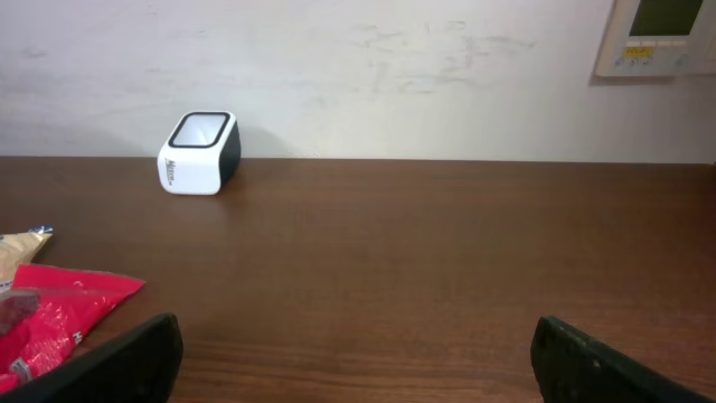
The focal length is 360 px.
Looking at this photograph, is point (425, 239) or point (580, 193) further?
point (580, 193)

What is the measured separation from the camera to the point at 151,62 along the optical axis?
1.883 ft

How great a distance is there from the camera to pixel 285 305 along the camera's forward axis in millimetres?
333

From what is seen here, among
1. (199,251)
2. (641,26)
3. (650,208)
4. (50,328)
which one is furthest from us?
(641,26)

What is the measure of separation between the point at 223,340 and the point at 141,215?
0.866 feet

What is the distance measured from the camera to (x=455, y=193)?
52.2 cm

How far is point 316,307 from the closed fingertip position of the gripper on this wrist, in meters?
0.246

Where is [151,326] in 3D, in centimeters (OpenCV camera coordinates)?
(-4.7, 2.9, 8.3)

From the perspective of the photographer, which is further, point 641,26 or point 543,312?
point 641,26

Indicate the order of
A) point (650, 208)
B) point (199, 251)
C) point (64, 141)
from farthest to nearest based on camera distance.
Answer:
point (64, 141)
point (650, 208)
point (199, 251)

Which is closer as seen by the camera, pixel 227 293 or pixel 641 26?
pixel 227 293

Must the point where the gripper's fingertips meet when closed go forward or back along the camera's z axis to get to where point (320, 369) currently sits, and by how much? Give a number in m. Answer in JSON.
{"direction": "forward", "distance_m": 0.179}

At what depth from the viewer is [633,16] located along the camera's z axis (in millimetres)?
509

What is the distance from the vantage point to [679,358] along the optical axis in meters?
0.280

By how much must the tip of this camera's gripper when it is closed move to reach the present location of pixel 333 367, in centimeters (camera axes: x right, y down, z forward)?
(-1.6, 9.3, 18.1)

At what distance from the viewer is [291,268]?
1.242 ft

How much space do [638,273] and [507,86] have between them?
32.7 centimetres

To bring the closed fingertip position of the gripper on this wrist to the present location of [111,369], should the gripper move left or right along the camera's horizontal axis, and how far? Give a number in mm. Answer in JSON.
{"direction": "left", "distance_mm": 46}

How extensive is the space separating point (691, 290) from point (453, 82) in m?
0.390

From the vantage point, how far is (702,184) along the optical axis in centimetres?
54.6

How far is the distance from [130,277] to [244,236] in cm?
12.1

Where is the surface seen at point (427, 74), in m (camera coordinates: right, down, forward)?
(0.114, -0.196, 0.565)

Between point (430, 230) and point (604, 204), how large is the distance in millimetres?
257

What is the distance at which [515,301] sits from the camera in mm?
334

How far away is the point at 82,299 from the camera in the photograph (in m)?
0.307

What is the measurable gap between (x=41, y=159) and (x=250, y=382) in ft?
2.123

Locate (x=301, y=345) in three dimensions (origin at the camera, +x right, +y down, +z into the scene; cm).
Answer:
(-4.3, 11.8, 29.3)
